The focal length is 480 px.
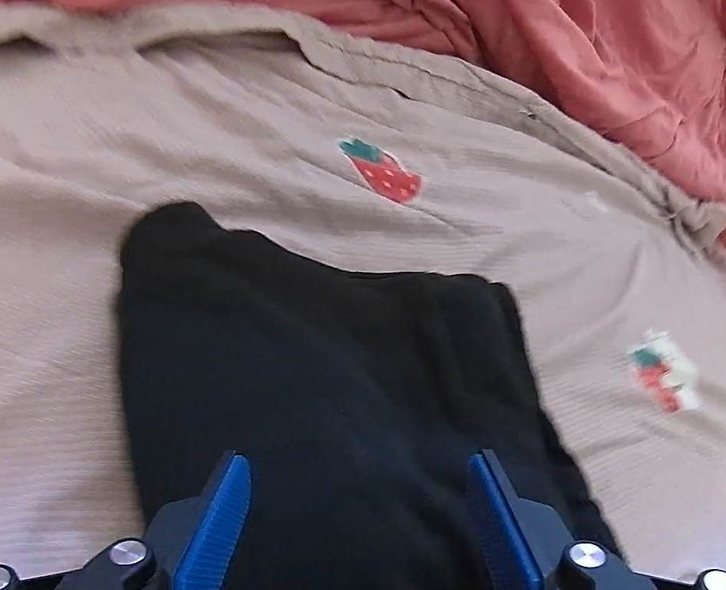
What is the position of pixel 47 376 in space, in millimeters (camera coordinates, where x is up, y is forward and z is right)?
(-34, 181, -144)

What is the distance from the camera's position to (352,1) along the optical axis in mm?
434

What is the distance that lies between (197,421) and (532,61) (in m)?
0.515

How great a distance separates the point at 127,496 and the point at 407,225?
24.0cm

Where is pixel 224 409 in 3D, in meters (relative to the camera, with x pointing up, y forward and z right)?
(-0.041, 0.164, -0.050)

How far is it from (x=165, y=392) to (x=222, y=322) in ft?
0.120

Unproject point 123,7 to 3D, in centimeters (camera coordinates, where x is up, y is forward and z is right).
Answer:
(25.0, 31.3, -19.7)

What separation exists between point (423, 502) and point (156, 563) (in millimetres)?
113

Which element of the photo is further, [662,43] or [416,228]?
[662,43]

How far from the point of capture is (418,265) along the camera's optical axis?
0.312 meters

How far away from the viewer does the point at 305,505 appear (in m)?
0.148

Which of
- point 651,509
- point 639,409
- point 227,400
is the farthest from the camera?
point 639,409

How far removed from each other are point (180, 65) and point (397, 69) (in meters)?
0.198

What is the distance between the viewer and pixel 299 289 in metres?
0.209

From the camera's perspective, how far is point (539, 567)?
6.8 cm

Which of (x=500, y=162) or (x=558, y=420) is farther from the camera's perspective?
(x=500, y=162)

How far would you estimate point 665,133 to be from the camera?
51.5 cm

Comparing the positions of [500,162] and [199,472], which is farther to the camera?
[500,162]

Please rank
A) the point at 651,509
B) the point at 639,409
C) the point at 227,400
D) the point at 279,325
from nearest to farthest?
the point at 227,400, the point at 279,325, the point at 651,509, the point at 639,409

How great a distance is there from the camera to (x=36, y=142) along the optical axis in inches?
9.43

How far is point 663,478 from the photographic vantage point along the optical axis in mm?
293

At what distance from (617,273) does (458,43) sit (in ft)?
1.042

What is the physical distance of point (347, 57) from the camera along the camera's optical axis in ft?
1.314
